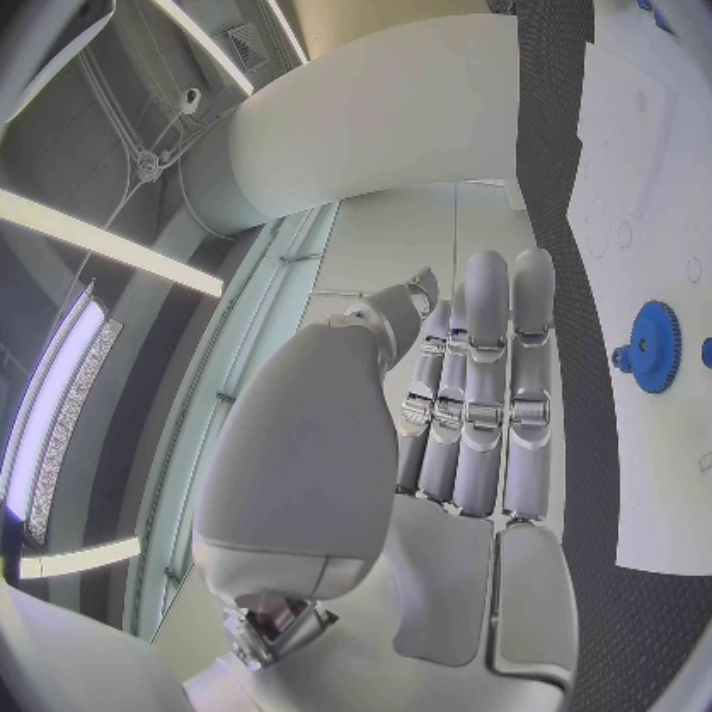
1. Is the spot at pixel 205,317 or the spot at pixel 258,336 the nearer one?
The spot at pixel 205,317.
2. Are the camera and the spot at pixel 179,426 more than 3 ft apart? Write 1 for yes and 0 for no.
1
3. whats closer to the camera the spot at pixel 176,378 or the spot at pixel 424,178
The spot at pixel 424,178.
